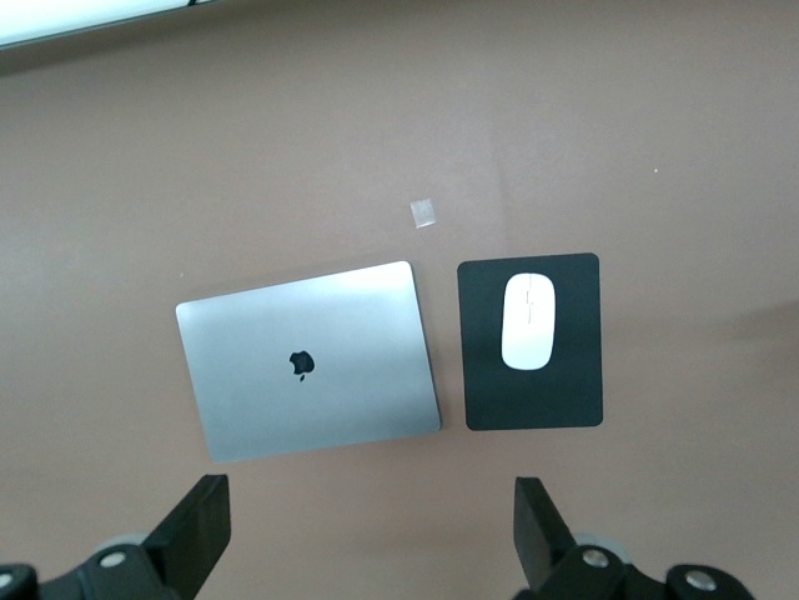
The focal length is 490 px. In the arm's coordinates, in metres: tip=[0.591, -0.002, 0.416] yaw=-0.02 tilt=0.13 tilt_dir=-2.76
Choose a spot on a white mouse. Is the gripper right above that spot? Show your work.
White mouse: at (528, 311)
Spot straight below the gripper: (436, 308)
Error right in the picture ≈ 0.108 m
Error up in the picture ≈ -0.005 m
Picture right, in the arm's axes = (cos(yaw), sin(yaw)) = (cos(-0.02), sin(-0.02)) = (1.000, -0.020)
Picture up, in the arm's axes = (-sin(yaw), cos(yaw)) = (0.020, 1.000)
Move = error right · picture right + error up · picture up = 0.108 · (1.000, -0.020) + (-0.005) · (0.020, 1.000) = (0.108, -0.007) m
Goal = tip + move = (0.591, -0.002) + (0.108, -0.007) = (0.699, -0.009) m
Distance to move = √(0.108² + (-0.007)²) = 0.108 m
Lined up (within 0.02 m)? 0.108 ≥ 0.02, so no
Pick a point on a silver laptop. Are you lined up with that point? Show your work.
Silver laptop: at (312, 363)
Spot straight below the gripper: (436, 308)
Error right in the picture ≈ -0.151 m
Error up in the picture ≈ -0.065 m
Picture right, in the arm's axes = (cos(yaw), sin(yaw)) = (cos(-0.02), sin(-0.02)) = (1.000, -0.020)
Picture up, in the arm's axes = (-sin(yaw), cos(yaw)) = (0.020, 1.000)
Move = error right · picture right + error up · picture up = -0.151 · (1.000, -0.020) + (-0.065) · (0.020, 1.000) = (-0.152, -0.062) m
Goal = tip + move = (0.591, -0.002) + (-0.152, -0.062) = (0.439, -0.064) m
Distance to move = √((-0.152)² + (-0.062)²) = 0.164 m
Lined up (within 0.02 m)? 0.164 ≥ 0.02, so no
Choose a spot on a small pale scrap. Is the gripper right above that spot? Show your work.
Small pale scrap: at (422, 211)
Spot straight below the gripper: (436, 308)
Error right in the picture ≈ -0.015 m
Error up in the picture ≈ 0.114 m
Picture right, in the arm's axes = (cos(yaw), sin(yaw)) = (cos(-0.02), sin(-0.02)) = (1.000, -0.020)
Picture up, in the arm's axes = (-sin(yaw), cos(yaw)) = (0.020, 1.000)
Move = error right · picture right + error up · picture up = -0.015 · (1.000, -0.020) + 0.114 · (0.020, 1.000) = (-0.013, 0.114) m
Goal = tip + move = (0.591, -0.002) + (-0.013, 0.114) = (0.578, 0.112) m
Distance to move = √((-0.013)² + 0.114²) = 0.115 m
Lined up (within 0.02 m)? 0.115 ≥ 0.02, so no
